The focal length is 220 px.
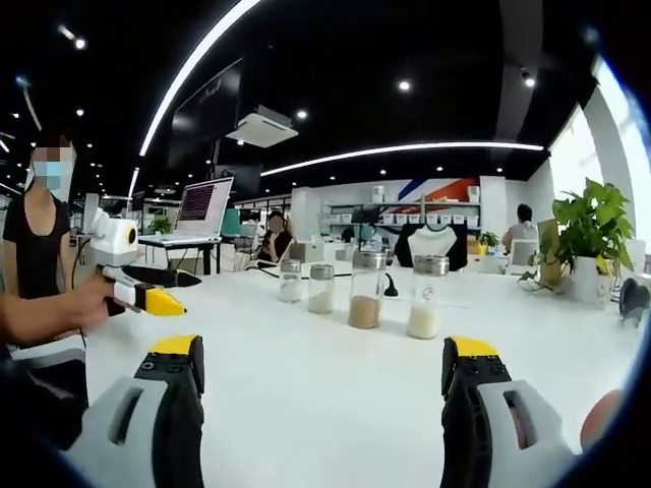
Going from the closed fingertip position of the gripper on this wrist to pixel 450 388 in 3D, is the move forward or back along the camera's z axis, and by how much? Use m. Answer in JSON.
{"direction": "back", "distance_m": 0.059}

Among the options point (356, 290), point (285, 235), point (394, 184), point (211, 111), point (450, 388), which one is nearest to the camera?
point (450, 388)

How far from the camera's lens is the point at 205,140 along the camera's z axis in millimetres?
664

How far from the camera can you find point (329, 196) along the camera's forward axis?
5753mm

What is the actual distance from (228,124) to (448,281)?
952 mm

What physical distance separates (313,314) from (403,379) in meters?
0.22

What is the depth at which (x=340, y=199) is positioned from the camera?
5675mm

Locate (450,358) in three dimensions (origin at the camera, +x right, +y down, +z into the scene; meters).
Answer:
(0.066, 0.059, 0.086)

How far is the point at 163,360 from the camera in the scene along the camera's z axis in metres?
0.07

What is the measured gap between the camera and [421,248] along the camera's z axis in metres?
1.13

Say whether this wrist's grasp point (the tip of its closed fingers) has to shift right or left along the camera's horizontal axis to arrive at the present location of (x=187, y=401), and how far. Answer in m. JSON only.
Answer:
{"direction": "left", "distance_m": 0.062}

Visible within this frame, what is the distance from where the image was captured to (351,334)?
29.6 centimetres

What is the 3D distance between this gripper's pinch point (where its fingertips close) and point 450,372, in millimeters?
71

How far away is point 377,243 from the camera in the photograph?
4.46 m

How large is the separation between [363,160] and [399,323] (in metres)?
5.10

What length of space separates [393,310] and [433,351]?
17.1 centimetres

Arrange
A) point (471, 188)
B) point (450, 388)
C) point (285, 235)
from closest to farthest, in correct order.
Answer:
point (450, 388), point (285, 235), point (471, 188)

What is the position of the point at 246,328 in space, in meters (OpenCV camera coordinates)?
(-0.116, 0.128, 0.291)

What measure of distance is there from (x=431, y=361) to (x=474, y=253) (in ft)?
9.31

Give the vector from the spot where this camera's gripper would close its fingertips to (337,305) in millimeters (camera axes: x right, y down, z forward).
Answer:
(17, 72, 307)

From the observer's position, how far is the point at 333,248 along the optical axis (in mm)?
3826

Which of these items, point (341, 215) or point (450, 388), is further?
point (341, 215)

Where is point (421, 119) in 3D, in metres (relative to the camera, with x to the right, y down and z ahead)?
(1.612, -2.056, 2.838)

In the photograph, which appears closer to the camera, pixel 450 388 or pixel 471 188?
pixel 450 388

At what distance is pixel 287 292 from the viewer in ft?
1.42

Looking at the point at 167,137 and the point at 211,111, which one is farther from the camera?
the point at 167,137

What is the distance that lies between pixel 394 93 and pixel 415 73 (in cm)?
50.9
